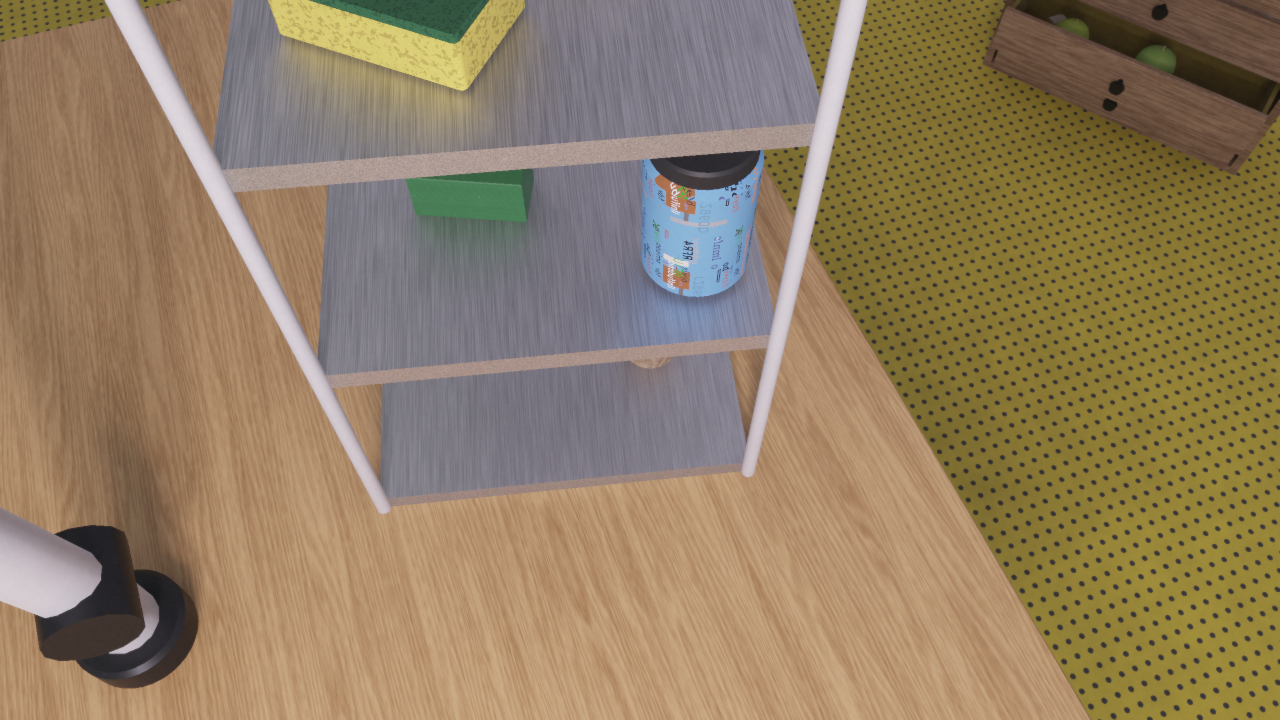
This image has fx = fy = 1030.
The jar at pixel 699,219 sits 63 centimetres from the camera.
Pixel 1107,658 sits 153 centimetres from the camera.
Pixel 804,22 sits 225 centimetres from the camera.
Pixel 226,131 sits 51 centimetres from the camera.
